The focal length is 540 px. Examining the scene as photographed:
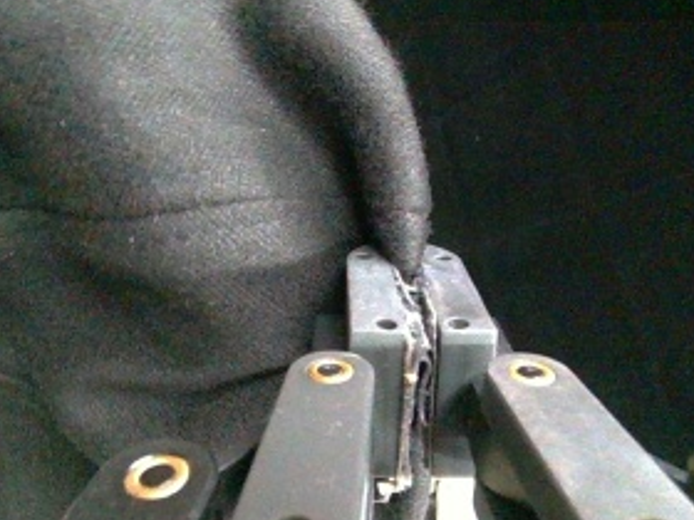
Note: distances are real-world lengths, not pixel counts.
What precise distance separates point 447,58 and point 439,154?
8.80 inches

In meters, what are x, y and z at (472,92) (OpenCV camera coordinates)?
(0.287, -0.384, 1.228)

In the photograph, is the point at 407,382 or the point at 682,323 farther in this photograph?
the point at 682,323

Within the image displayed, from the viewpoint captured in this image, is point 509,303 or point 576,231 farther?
point 509,303

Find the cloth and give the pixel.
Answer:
(75, 214)

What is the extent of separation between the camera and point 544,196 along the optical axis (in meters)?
1.16

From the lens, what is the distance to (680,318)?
1017 millimetres

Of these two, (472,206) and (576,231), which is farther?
(472,206)

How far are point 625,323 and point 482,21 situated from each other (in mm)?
720

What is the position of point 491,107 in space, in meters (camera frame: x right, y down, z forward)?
(0.326, -0.342, 1.201)

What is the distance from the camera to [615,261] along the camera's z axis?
3.541ft

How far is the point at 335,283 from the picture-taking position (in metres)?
0.12

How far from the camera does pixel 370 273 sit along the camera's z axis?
10.4 centimetres

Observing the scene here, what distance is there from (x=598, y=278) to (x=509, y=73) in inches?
18.95

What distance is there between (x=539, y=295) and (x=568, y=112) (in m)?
0.40

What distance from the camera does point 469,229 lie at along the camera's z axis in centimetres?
128.1

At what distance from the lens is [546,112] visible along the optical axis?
1.12 meters

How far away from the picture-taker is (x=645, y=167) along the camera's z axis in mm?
1016
